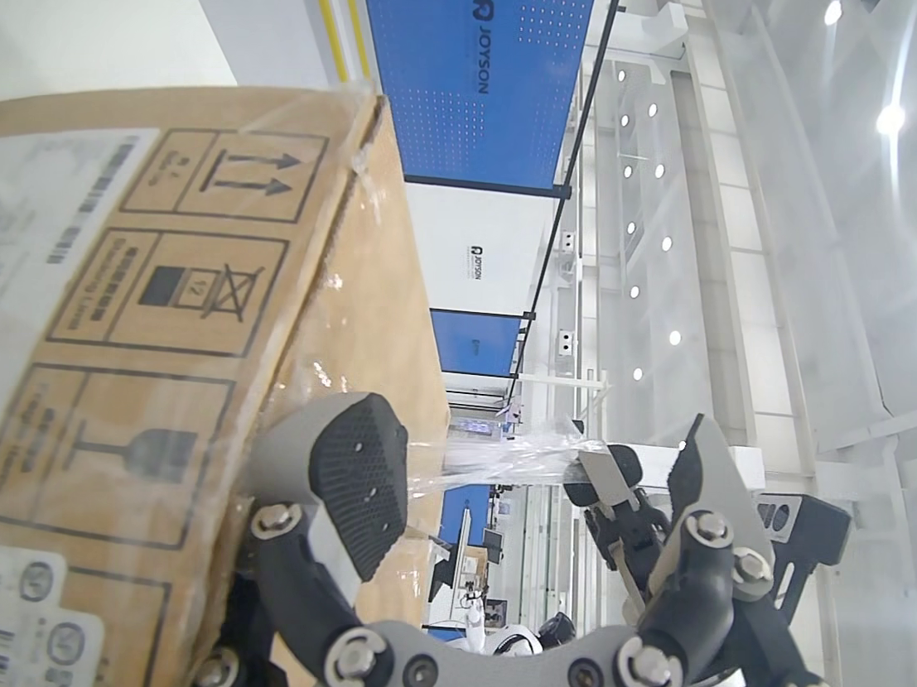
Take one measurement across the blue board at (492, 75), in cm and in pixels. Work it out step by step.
Real size ≈ 91.8 cm
Edges: (380, 75), (576, 75)
Size in the image = 576 - 380 = 196 px
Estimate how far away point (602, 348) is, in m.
6.544
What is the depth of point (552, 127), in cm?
197.7
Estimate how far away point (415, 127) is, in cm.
204.5
